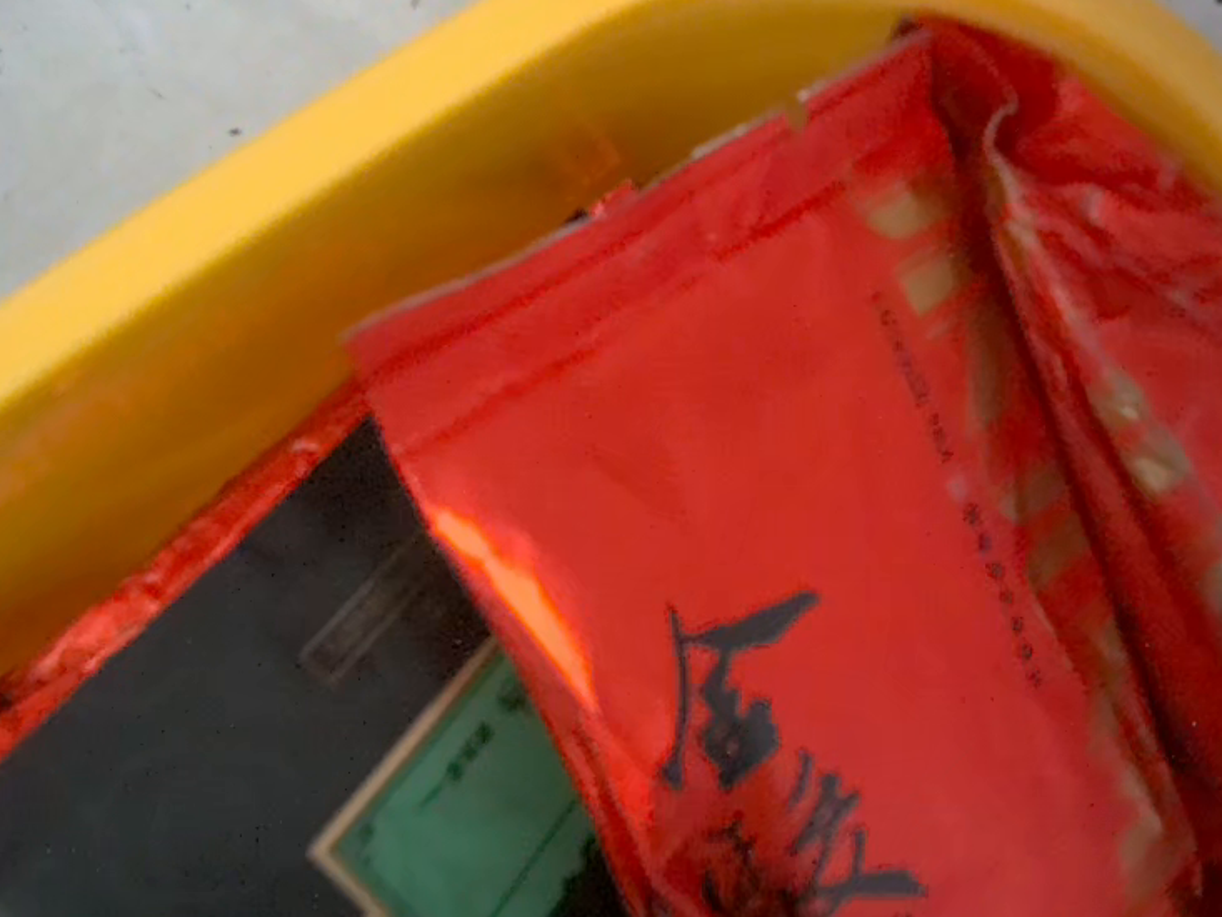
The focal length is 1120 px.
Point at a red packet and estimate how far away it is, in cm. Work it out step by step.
Pixel: (709, 420)
Opposite edges: (576, 783), (1080, 523)
Apparent size = sqrt((1080 - 576)^2 + (783 - 523)^2) = 567 px
Real size ≈ 5.0 cm
Depth = focal length * real size / apparent size = 1120 * 5.0 / 567 = 9.9 cm
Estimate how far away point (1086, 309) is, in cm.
9.5
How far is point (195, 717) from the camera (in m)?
0.087
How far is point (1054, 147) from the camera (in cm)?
9.7
